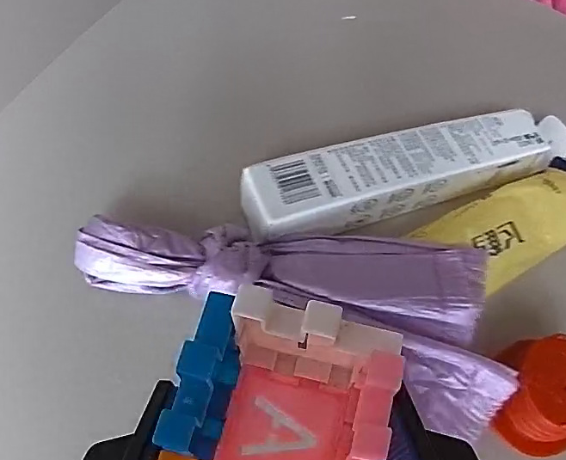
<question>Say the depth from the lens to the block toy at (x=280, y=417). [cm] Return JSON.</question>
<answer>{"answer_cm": 9.3}</answer>
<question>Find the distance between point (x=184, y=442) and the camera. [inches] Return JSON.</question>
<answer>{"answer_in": 3.3}</answer>
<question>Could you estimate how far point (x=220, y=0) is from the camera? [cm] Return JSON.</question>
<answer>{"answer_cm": 30.0}</answer>
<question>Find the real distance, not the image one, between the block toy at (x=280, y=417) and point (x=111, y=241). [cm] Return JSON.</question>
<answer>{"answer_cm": 11.2}</answer>
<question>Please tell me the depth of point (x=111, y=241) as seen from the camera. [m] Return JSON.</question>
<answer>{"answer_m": 0.182}</answer>
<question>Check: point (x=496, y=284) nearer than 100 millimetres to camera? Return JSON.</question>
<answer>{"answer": false}</answer>
